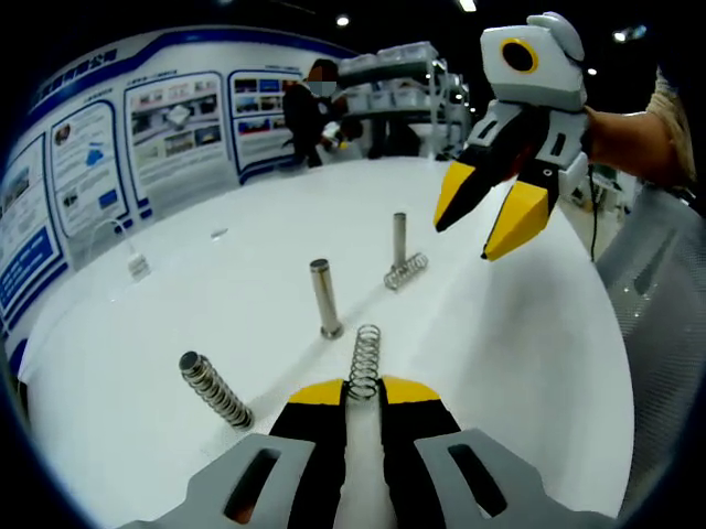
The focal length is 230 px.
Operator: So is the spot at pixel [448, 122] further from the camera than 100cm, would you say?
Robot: Yes.
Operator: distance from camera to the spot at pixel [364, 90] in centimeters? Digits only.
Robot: 221.6
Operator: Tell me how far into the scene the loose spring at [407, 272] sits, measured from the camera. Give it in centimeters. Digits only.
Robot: 22.2
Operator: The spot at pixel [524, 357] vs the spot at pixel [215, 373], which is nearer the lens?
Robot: spot at pixel [215, 373]
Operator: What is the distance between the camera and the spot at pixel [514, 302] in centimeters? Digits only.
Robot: 17.2
